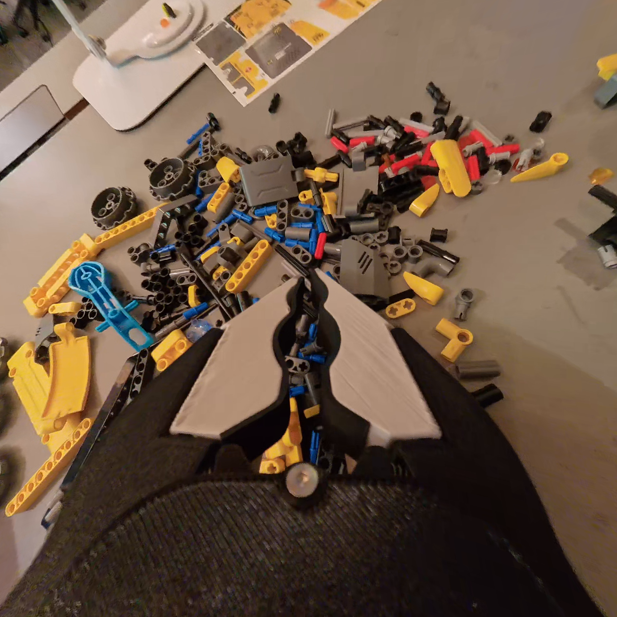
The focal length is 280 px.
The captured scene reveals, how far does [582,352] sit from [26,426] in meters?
0.328

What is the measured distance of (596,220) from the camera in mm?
136

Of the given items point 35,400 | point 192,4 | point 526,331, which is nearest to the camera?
point 526,331

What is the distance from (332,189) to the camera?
0.181 meters

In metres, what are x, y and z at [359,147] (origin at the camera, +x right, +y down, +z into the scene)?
(0.033, -0.106, 0.179)

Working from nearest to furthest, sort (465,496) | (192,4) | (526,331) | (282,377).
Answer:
(465,496) → (282,377) → (526,331) → (192,4)

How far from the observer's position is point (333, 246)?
0.161 m

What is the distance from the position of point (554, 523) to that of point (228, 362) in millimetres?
140

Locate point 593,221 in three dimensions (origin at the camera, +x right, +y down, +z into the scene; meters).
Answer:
(0.140, -0.043, 0.136)

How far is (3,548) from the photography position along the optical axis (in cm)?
17.0

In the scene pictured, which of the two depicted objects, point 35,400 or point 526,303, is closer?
point 526,303

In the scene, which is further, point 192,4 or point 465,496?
point 192,4

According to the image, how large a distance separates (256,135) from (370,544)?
9.78 inches

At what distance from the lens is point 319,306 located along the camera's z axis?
11.8cm

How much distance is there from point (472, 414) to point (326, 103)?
227 mm

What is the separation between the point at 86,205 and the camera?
245 millimetres

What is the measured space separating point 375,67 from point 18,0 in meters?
3.968

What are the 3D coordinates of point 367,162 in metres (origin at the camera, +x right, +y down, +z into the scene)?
(0.038, -0.095, 0.179)

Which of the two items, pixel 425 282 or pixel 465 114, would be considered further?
pixel 465 114

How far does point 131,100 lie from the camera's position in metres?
0.267

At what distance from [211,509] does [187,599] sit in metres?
0.011

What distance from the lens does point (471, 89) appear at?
0.575 ft

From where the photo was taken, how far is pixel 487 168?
15.3cm
